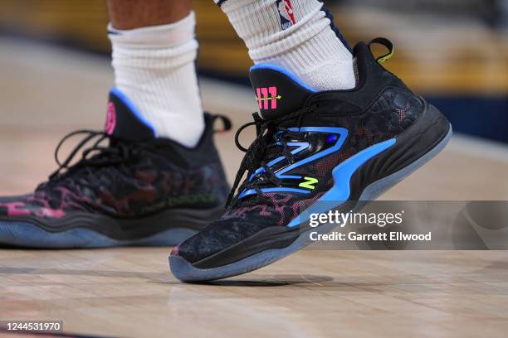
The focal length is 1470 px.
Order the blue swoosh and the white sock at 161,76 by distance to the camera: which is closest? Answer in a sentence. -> I'd say the blue swoosh.
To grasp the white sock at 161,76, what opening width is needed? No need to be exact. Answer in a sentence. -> It measures about 0.1m.
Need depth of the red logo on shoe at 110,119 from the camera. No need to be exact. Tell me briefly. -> Roughly 1.7m.
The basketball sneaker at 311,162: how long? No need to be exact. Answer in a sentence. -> My estimate is 0.3m.
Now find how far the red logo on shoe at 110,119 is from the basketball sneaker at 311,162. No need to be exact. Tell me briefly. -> About 0.3m apart.
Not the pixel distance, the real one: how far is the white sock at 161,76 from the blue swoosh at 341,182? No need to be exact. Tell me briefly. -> Roughly 0.3m.
